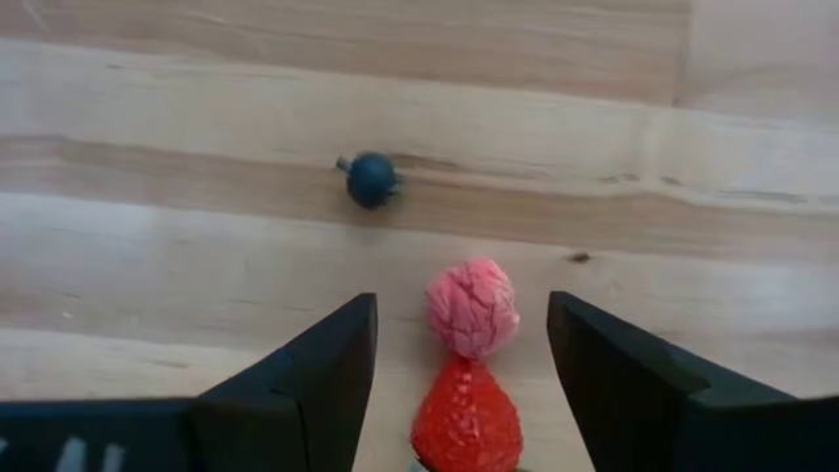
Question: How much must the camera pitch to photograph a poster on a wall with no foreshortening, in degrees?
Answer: 82

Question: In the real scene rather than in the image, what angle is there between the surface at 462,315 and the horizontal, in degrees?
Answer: 19

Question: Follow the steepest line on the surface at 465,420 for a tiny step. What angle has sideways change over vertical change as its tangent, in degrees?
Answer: 53

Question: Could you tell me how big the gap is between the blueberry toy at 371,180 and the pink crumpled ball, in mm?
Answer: 26

